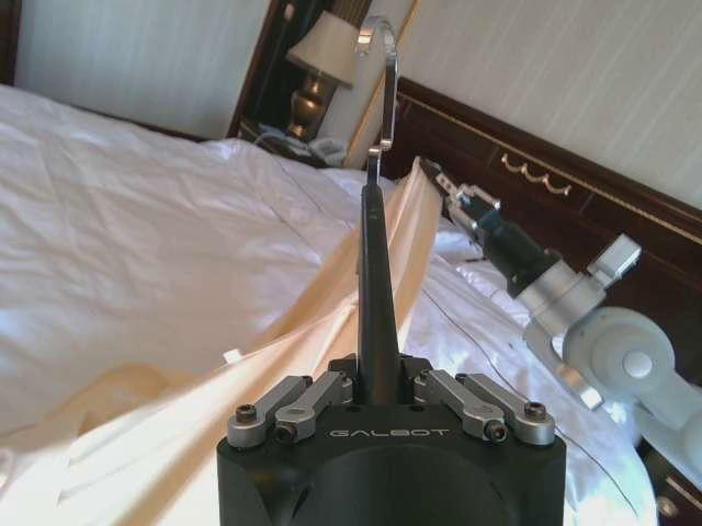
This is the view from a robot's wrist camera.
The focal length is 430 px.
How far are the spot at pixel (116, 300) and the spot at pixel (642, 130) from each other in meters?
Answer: It's about 1.87 meters.
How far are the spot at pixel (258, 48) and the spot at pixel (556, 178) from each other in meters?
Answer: It's about 2.79 meters.
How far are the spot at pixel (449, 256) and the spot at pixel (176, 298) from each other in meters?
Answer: It's about 1.30 meters.
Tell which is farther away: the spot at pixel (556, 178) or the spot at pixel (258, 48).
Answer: The more distant is the spot at pixel (258, 48).
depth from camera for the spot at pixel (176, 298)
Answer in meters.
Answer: It's about 0.83 meters away.
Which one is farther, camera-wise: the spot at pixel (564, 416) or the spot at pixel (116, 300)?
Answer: The spot at pixel (564, 416) is more distant.
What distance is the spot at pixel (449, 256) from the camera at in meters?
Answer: Approximately 1.88 meters.
